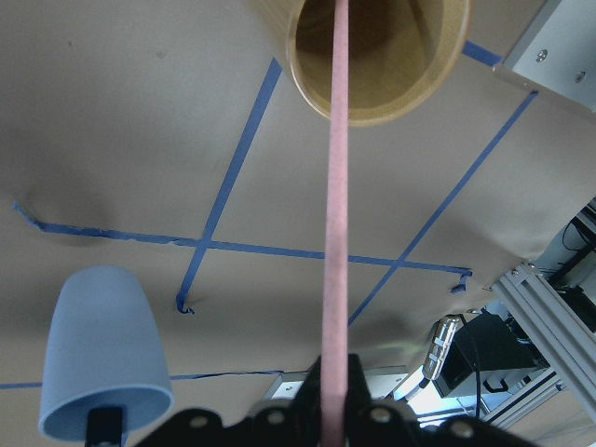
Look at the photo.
Q1. Along the viewing direction, how far away is the spot at pixel (339, 226) in centimeters? No need to be exact.
A1. 15

Q2. Who is nearer to the camera, the spot at pixel (583, 159) or the spot at pixel (263, 181)?
A2. spot at pixel (263, 181)

Q3. Determine the distance from the spot at pixel (486, 432) to the spot at pixel (536, 171). Give it in centimeters. No need to be exact.
A3. 46

